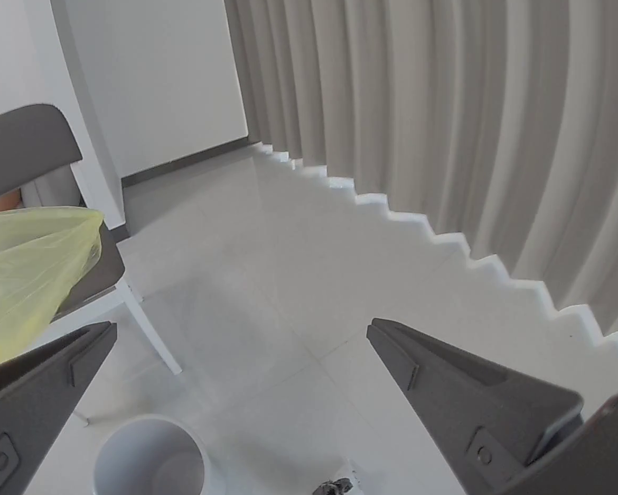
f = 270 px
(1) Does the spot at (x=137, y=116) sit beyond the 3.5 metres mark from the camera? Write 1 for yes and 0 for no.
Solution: 0
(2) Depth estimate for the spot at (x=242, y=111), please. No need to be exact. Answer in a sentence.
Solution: The estimated depth of the spot at (x=242, y=111) from the camera is 2.1 metres.
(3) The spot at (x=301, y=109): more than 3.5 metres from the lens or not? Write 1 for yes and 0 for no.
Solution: 0
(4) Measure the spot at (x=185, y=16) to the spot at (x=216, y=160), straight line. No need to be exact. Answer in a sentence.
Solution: The straight-line distance between the spot at (x=185, y=16) and the spot at (x=216, y=160) is 1.2 metres.
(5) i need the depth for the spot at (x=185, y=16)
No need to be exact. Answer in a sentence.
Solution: The spot at (x=185, y=16) has a depth from the camera of 1.4 metres.
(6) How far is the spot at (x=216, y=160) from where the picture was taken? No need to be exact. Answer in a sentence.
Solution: From the lens, the spot at (x=216, y=160) is about 2.1 metres away.
